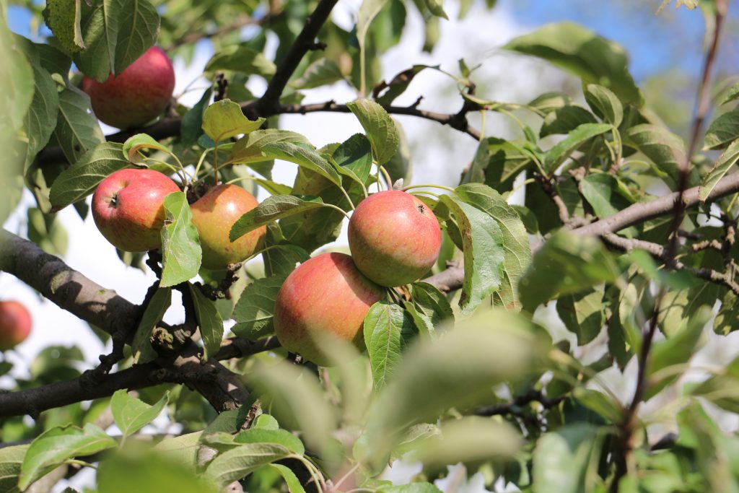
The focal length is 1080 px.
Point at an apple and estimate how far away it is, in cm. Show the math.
Location: (323, 304)
Edge pixels: (283, 344), (359, 271)
Size in the image = √((359 − 283)² + (344 − 271)²) = 105 px
Actual size ≈ 6.5 cm
Depth = focal length × actual size / size in the image = 1080 × 6.5 / 105 = 66.9 cm
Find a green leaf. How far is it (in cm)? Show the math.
Location: (450, 375)
Edge pixels: (357, 458), (528, 322)
Size in the image = √((528 − 357)² + (458 − 322)²) = 218 px
Actual size ≈ 9.3 cm
Depth = focal length × actual size / size in the image = 1080 × 9.3 / 218 = 46.1 cm
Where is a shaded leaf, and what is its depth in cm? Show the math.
Location: (179, 242)
Edge pixels: (178, 191), (180, 282)
Size in the image = √((180 − 178)² + (282 − 191)²) = 91 px
Actual size ≈ 5.6 cm
Depth = focal length × actual size / size in the image = 1080 × 5.6 / 91 = 66.5 cm
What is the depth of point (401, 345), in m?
0.646
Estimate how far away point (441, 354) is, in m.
0.451
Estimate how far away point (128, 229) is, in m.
0.700
